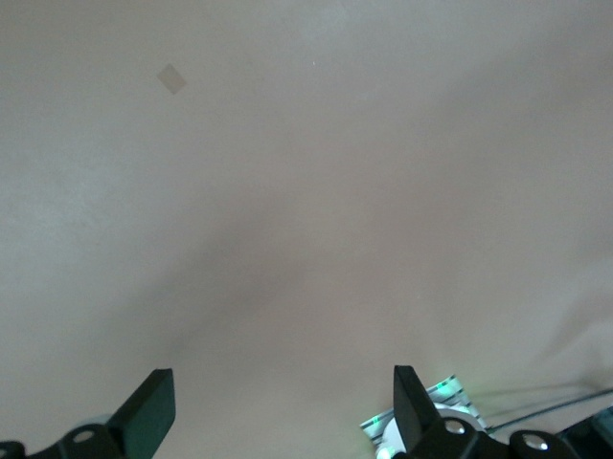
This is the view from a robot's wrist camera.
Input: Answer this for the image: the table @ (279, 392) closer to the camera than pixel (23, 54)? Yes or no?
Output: no
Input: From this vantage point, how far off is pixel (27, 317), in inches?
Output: 21.5 inches
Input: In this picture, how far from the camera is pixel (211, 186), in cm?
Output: 50.3 centimetres
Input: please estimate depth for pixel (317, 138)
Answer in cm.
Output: 49.3 centimetres
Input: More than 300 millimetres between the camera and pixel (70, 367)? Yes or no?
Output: yes
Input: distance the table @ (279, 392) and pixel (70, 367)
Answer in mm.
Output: 335 millimetres
